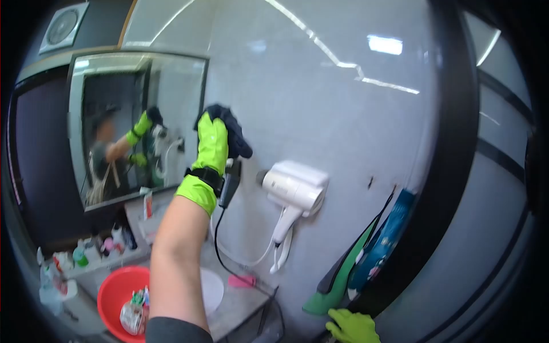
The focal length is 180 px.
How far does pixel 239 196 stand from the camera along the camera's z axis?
0.636 meters

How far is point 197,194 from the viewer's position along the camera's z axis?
0.927 feet

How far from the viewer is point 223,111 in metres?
0.403

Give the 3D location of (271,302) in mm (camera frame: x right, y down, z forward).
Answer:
(2, 665, 702)

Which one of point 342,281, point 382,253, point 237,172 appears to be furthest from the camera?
point 237,172

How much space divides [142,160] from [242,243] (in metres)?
1.032

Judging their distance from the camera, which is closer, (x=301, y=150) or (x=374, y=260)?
(x=374, y=260)

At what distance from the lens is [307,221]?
496 mm

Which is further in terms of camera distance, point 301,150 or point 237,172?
point 237,172

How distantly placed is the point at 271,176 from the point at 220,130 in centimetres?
17.0

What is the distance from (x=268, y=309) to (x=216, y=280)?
1.110 feet

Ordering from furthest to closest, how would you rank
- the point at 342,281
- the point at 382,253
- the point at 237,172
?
the point at 237,172 → the point at 342,281 → the point at 382,253

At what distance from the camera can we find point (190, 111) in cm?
77.7

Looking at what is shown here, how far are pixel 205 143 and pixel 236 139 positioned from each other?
69 mm

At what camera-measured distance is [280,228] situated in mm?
455

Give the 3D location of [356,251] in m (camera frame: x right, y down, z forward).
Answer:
(0.219, 0.209, 0.374)

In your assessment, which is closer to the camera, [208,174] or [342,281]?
[208,174]

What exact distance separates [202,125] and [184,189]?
6.10 inches

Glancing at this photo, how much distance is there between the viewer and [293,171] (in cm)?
42.8

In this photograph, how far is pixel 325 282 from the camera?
16.52 inches

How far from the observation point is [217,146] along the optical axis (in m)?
0.344

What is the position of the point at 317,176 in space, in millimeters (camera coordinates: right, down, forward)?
(108, 16, 400)

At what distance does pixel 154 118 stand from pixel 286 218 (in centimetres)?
94.5
